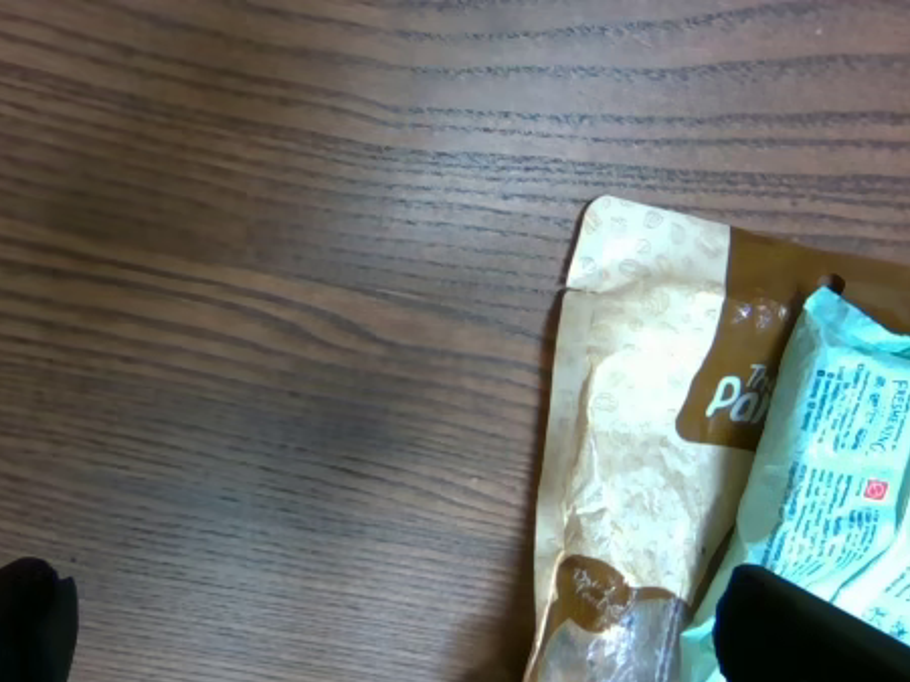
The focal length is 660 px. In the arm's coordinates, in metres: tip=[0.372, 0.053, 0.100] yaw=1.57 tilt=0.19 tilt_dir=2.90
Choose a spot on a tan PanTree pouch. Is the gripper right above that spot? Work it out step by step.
Tan PanTree pouch: pixel (688, 292)
Where the gripper would land: (358, 382)
Offset right in the image ≈ 0.094 m
Offset up in the image ≈ 0.029 m
Image right, in the arm's axes = (cos(yaw), sin(yaw)) = (cos(1.57), sin(1.57)) = (0.001, 1.000)
Image up, in the arm's axes = (-sin(yaw), cos(yaw)) = (-1.000, 0.001)
Move = offset right · image right + offset up · image up = 0.094 · (0.001, 1.000) + 0.029 · (-1.000, 0.001) = (-0.029, 0.094) m
New position = tip + move = (0.372, 0.053) + (-0.029, 0.094) = (0.343, 0.147) m
Distance to move = √((-0.029)² + 0.094²) = 0.098 m
Lined up (within 0.02 m)? 0.098 ≥ 0.02, so no
